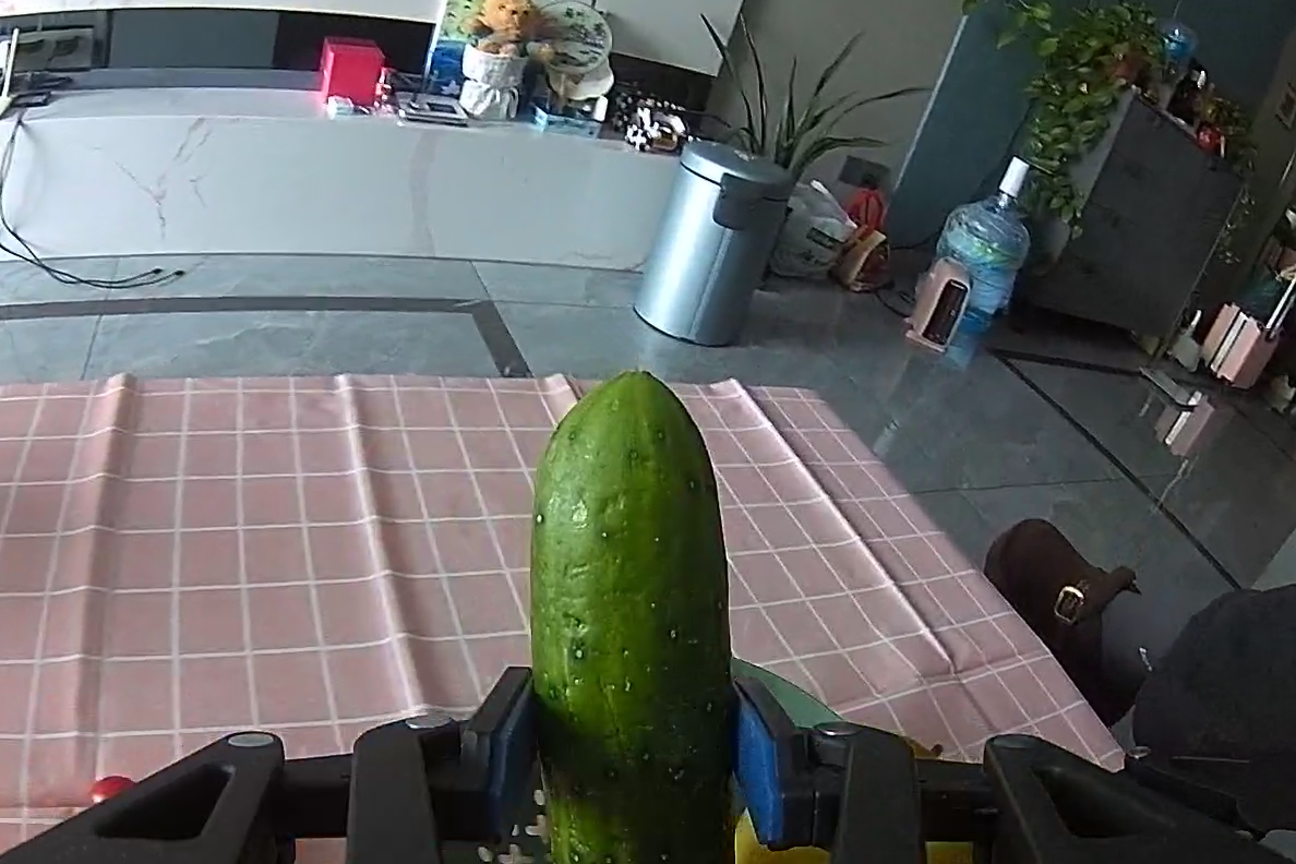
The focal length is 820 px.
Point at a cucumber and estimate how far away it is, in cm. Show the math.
Location: (627, 563)
Opposite edges: (533, 649), (729, 641)
Size in pixels = √((729 - 533)² + (649 - 641)²) = 196 px
Actual size ≈ 3.1 cm
Depth = focal length · actual size / size in pixels = 820 · 3.1 / 196 = 13.0 cm
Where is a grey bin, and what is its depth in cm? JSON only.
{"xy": [731, 199], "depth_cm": 151.2}
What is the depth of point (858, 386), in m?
1.83
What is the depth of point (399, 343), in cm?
139.7
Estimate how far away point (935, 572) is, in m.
0.58
